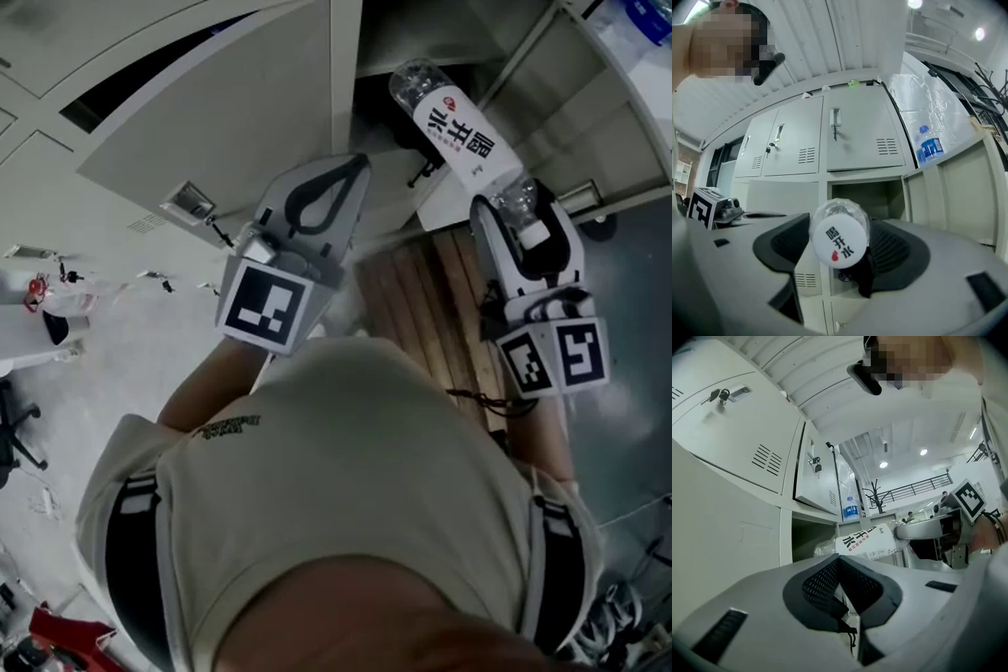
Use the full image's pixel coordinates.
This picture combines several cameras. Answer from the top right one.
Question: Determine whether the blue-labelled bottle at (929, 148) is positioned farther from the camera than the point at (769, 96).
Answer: Nope.

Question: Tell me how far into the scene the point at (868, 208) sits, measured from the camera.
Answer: Around 64.6 cm.

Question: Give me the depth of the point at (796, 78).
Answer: Around 111.5 cm.

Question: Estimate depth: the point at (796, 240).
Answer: Around 6.9 cm.

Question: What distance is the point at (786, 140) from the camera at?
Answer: Around 41.4 cm.

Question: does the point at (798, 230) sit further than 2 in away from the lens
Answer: Yep.

